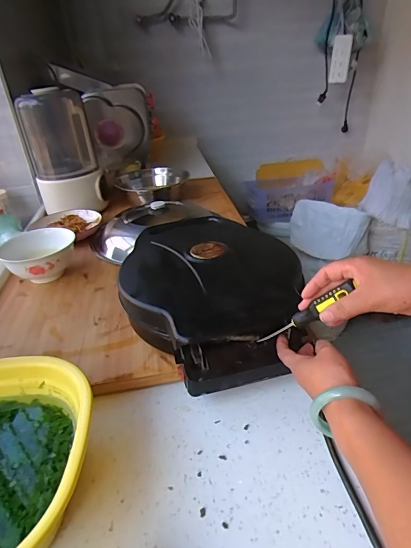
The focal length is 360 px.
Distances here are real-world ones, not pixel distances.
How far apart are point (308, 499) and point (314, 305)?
211mm

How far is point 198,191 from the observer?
126.2 centimetres

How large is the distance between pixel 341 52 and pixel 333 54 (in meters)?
0.051

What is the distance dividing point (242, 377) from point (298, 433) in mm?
98

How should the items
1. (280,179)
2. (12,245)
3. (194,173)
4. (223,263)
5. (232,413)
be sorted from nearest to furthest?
1. (232,413)
2. (223,263)
3. (12,245)
4. (194,173)
5. (280,179)

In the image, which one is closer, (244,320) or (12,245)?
(244,320)

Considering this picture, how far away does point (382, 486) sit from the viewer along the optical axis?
0.826 ft

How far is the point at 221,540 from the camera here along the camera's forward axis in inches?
14.37

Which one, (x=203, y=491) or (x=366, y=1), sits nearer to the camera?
(x=203, y=491)

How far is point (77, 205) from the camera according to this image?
3.631 ft

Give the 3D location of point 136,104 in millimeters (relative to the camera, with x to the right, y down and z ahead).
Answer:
(-247, -603, 1279)

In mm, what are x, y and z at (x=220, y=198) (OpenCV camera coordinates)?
(50, -249, 1190)

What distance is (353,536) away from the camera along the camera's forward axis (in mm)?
359

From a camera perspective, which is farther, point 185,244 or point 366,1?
point 366,1

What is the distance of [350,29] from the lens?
1693 mm

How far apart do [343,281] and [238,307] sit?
0.136 metres

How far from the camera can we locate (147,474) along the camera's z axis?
431mm

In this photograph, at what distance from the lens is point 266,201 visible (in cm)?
205.9

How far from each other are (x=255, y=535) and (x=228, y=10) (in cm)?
202.2

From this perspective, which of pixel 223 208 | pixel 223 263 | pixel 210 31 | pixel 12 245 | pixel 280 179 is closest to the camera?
pixel 223 263

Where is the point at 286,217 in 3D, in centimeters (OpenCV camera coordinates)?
(45.6, -31.7, 201.3)

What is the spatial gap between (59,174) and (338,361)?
3.048 feet

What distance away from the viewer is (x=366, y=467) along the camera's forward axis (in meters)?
0.272
